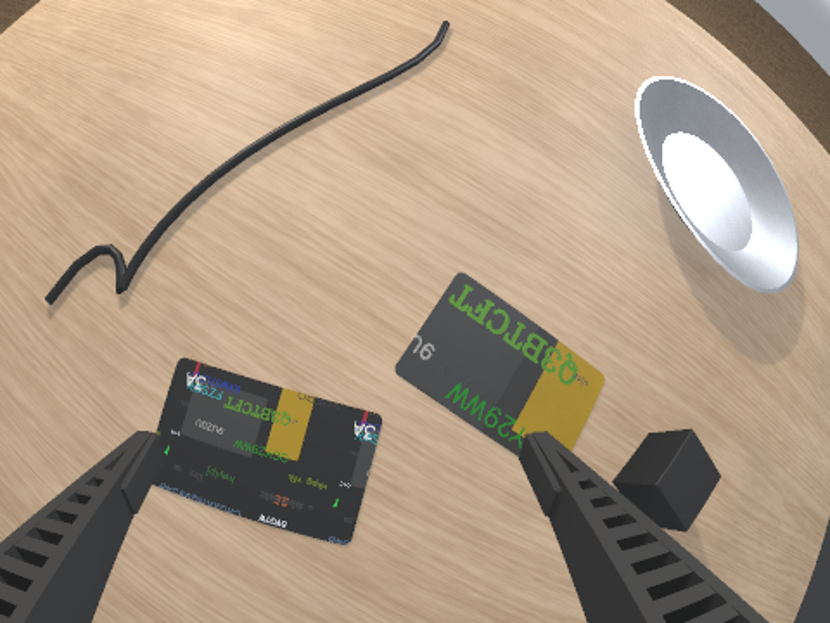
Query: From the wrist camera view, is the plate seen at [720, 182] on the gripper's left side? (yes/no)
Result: no
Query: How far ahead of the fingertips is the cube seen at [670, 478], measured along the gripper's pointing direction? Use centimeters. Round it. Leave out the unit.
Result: 2
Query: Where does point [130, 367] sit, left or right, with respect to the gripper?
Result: left
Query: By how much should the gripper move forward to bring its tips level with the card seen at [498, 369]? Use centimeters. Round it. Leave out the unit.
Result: 7
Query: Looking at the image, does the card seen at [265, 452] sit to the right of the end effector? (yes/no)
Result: no
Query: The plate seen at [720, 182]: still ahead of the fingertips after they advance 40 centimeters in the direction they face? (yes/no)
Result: no
